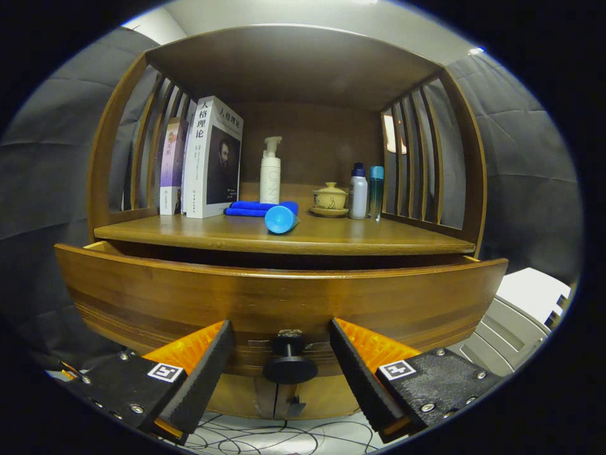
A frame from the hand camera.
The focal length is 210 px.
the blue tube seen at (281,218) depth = 8.5 in.
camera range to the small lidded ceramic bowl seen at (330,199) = 16.3 in.
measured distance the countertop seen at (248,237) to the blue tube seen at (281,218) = 1.6 in.
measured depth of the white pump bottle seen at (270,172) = 16.2 in.
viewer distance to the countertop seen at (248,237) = 8.0 in.
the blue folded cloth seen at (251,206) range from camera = 14.9 in.
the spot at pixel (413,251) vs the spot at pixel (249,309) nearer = The spot at pixel (249,309).
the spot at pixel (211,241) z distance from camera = 7.2 in.
